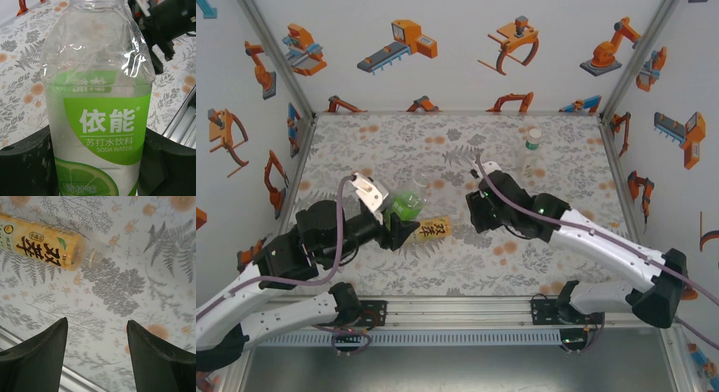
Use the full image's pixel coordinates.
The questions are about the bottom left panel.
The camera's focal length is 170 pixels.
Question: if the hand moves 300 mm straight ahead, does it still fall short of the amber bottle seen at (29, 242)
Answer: no

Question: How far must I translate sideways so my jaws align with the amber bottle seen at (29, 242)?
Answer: 11 cm left

